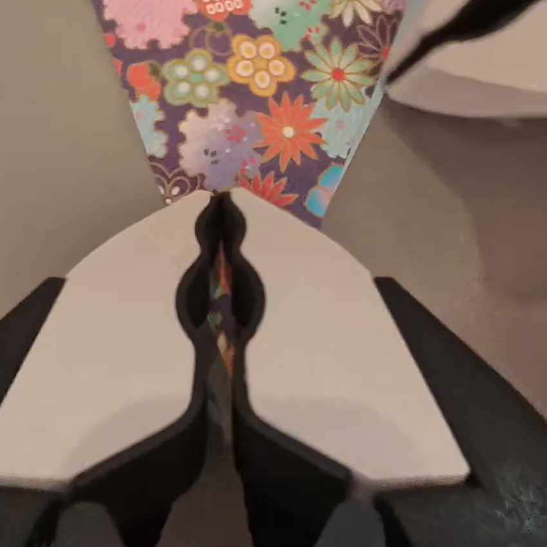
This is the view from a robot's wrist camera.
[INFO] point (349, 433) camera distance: 7.1 cm
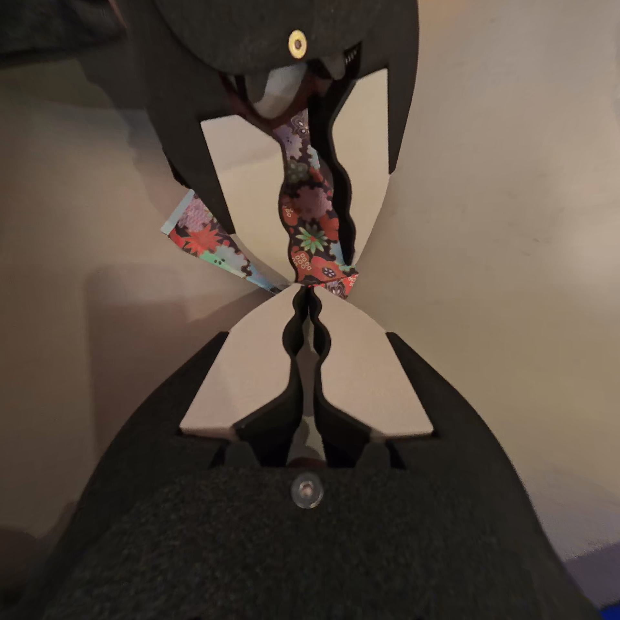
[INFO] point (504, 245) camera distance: 19.1 cm
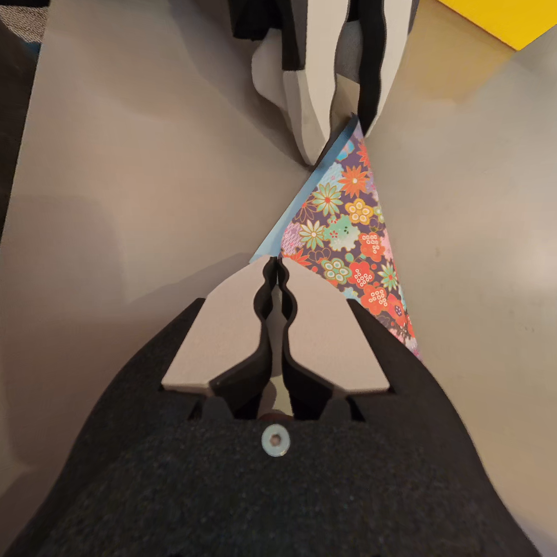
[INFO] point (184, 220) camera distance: 13.7 cm
